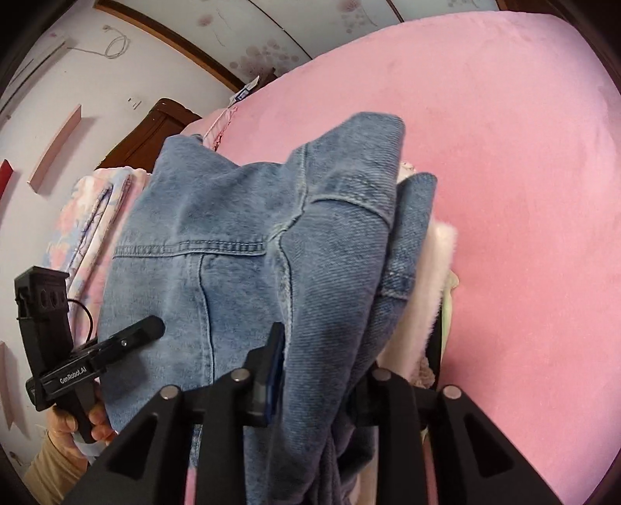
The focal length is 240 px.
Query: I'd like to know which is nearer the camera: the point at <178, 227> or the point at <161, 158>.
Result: The point at <178, 227>.
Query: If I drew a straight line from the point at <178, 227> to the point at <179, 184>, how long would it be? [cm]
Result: 4.5 cm.
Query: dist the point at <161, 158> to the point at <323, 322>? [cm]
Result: 23.4 cm.
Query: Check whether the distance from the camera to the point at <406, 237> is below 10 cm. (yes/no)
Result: Yes.
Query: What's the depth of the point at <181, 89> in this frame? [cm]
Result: 108.8 cm.
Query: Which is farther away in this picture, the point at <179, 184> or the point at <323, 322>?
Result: The point at <179, 184>.
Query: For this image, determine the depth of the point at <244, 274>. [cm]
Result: 14.3 cm.
